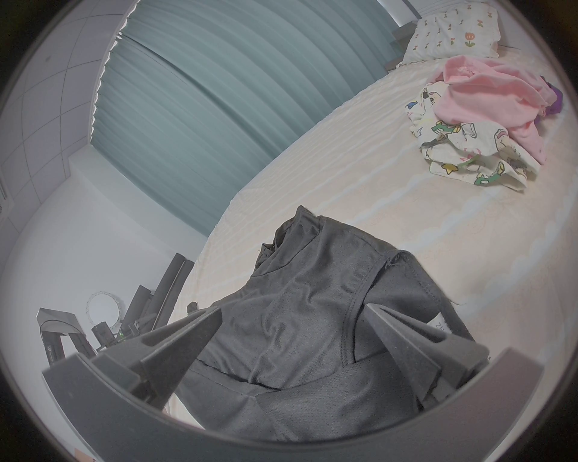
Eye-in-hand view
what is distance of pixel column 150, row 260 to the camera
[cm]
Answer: It's roughly 146.3 cm from the lens.
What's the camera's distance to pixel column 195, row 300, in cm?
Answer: The camera is 51.0 cm from pixel column 195, row 300.
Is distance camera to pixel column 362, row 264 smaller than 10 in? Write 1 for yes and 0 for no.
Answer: 1
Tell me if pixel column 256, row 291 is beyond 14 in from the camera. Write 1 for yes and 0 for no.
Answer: 0
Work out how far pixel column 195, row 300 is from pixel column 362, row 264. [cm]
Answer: Roughly 60.7 cm in a straight line.
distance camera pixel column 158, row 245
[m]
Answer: The depth is 1.572 m.
